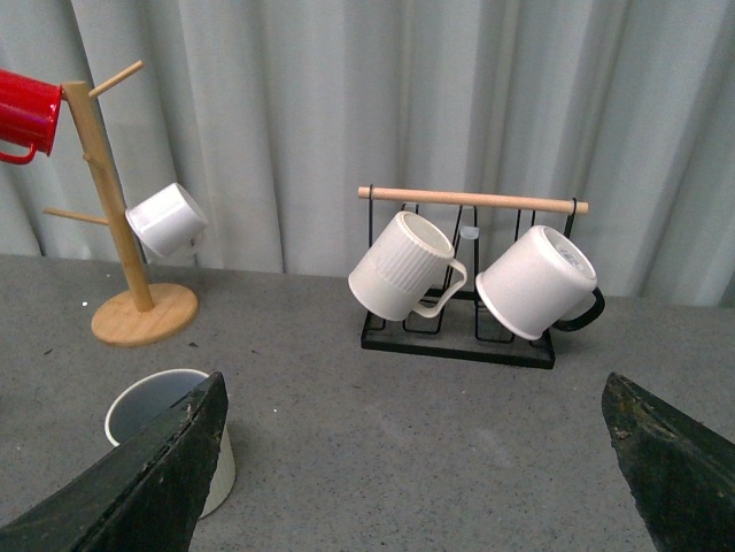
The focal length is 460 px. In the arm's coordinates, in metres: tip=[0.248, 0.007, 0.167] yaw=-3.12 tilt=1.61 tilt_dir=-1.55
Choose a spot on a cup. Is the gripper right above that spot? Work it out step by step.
Cup: at (409, 258)
Where the gripper would land: below the picture
Offset right in the picture ≈ 0.029 m
Offset up in the picture ≈ 0.345 m
Picture right, in the arm's axes = (cos(yaw), sin(yaw)) = (cos(-3.12), sin(-3.12)) = (-1.000, -0.022)
Picture up, in the arm's axes = (-sin(yaw), cos(yaw)) = (0.022, -1.000)
Move = offset right * picture right + offset up * picture up = 0.029 * (-1.000, -0.022) + 0.345 * (0.022, -1.000) = (-0.021, -0.346) m
Target = tip + move = (0.248, 0.007) + (-0.021, -0.346) = (0.227, -0.339) m
Distance to move = sqrt((-0.021)^2 + (-0.346)^2) = 0.347 m
Lined up (within 0.02 m)? 0.347 >= 0.02, so no
